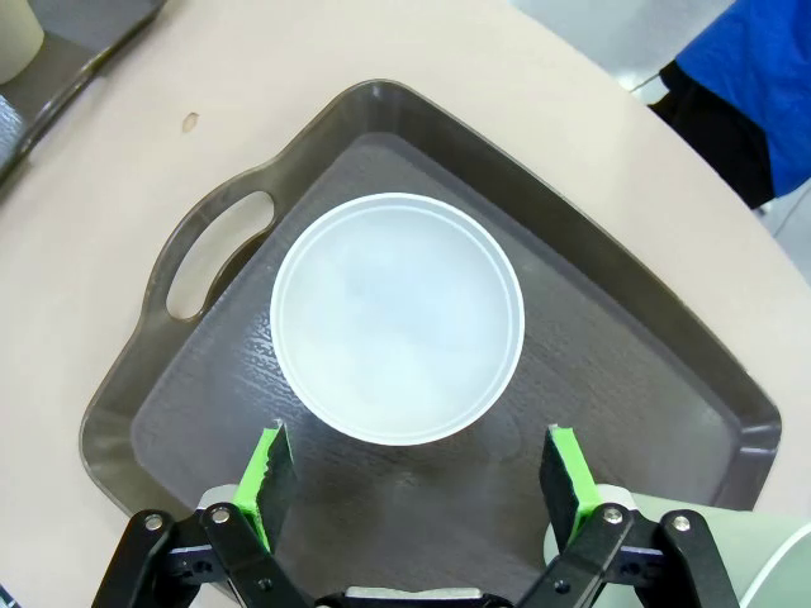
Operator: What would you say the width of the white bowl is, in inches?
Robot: 4.5 in
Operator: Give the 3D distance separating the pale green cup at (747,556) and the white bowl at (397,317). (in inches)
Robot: 7.8 in
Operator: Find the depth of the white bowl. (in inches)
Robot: 9.7 in
